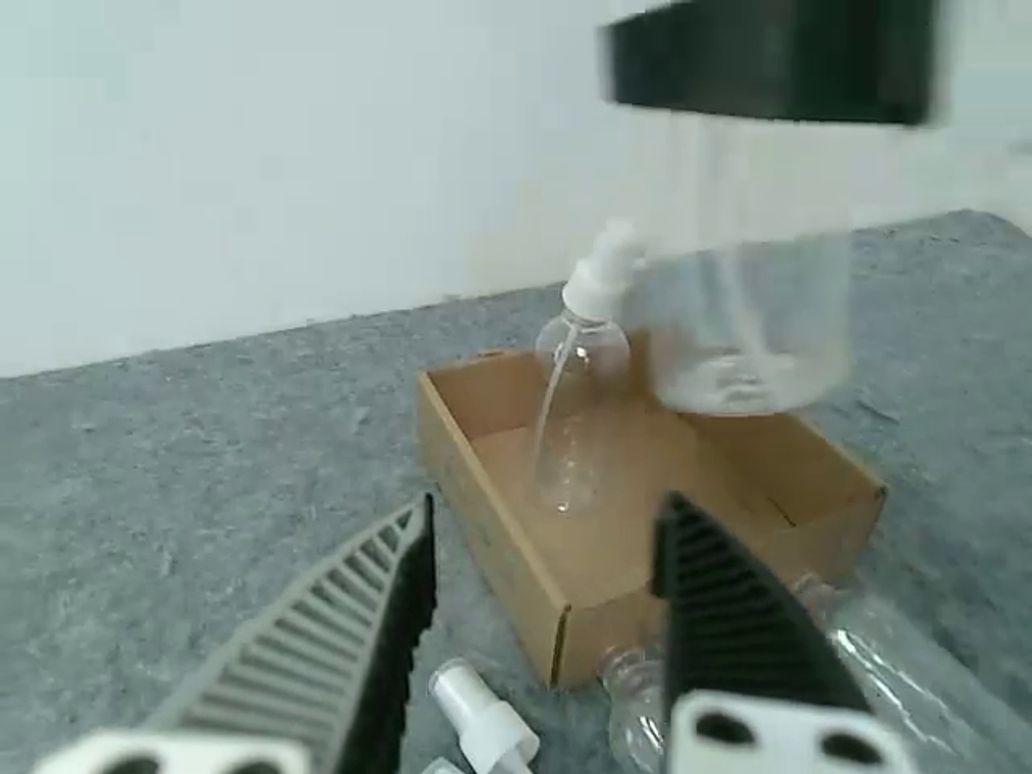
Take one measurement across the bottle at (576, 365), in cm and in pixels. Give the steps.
True size ≈ 3.9 cm
Edges: (539, 362), (627, 371)
Size in pixels = √((627 - 539)² + (371 - 362)²) = 88 px
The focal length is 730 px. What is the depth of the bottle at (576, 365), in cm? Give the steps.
Depth = focal length · true size / size in pixels = 730 · 3.9 / 88 = 32.4 cm
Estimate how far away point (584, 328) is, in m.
0.299
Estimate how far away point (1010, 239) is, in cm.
65.6
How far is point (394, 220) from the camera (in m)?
0.478
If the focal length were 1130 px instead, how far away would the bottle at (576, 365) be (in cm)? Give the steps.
Depth = focal length · true size / size in pixels = 1130 · 3.9 / 88 = 50.1 cm
